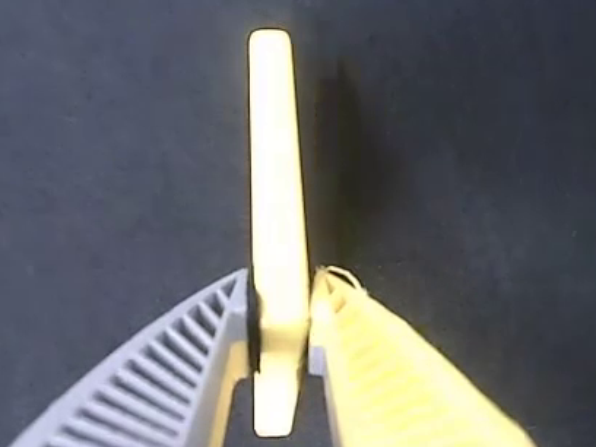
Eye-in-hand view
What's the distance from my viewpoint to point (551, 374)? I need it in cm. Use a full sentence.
The z-distance from the camera to point (551, 374) is 16.1cm.
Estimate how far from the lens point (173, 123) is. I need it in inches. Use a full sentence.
Seen from the camera, point (173, 123) lies at a depth of 6.4in.
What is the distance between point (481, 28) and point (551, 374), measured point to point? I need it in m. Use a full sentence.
A string stretched from point (481, 28) to point (551, 374) would measure 0.083m.
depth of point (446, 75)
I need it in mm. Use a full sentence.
Point (446, 75) appears at a camera distance of 149mm.
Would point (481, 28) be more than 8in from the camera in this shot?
No
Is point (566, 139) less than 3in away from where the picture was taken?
No
